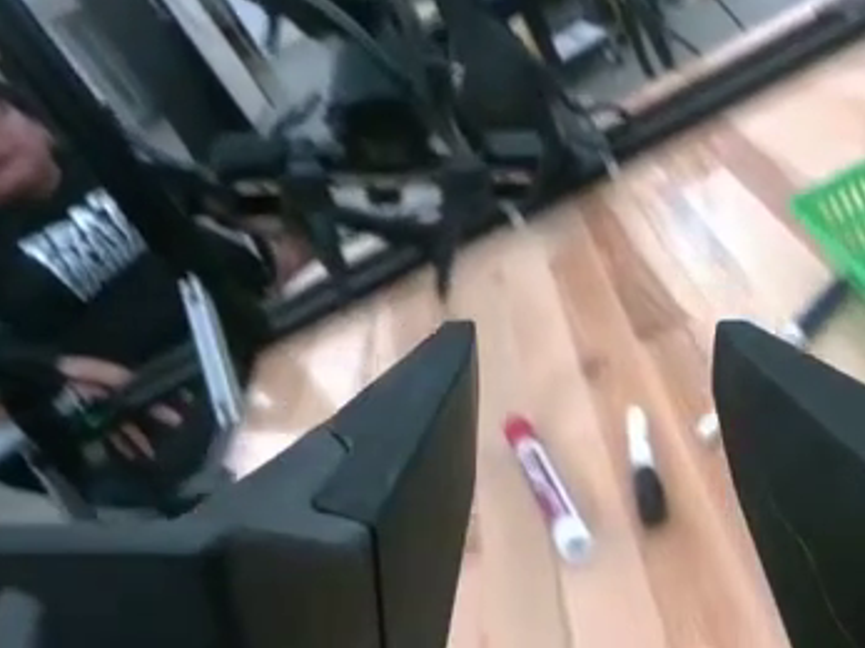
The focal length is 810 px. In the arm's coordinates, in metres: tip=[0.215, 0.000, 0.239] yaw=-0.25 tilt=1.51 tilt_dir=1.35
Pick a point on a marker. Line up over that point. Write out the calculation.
Marker: pixel (569, 529)
Spot straight below the gripper: below the picture
Error right in the picture ≈ -0.095 m
Error up in the picture ≈ 0.220 m
Picture right, in the arm's axes = (cos(yaw), sin(yaw)) = (cos(-0.25), sin(-0.25)) = (0.969, -0.247)
Picture up, in the arm's axes = (-sin(yaw), cos(yaw)) = (0.247, 0.969)
Move = error right × picture right + error up × picture up = -0.095 × (0.969, -0.247) + 0.220 × (0.247, 0.969) = (-0.038, 0.237) m
Target = tip + move = (0.215, 0.000) + (-0.038, 0.237) = (0.177, 0.237) m
Length of the move = √((-0.038)² + 0.237²) = 0.240 m
Lined up before moving (within 0.02 m)? 0.240 ≥ 0.02, so no
